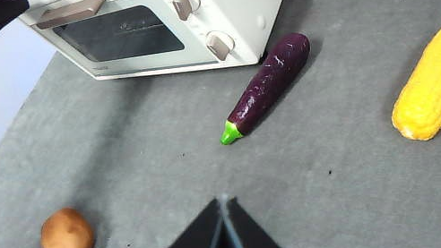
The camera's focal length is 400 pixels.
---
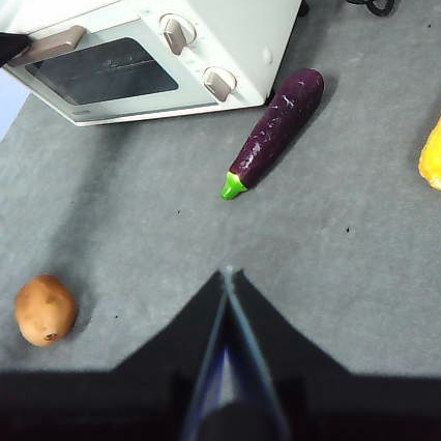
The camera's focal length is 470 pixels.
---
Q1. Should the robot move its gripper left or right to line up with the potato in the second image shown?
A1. left

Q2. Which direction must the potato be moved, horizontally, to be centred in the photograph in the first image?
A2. right

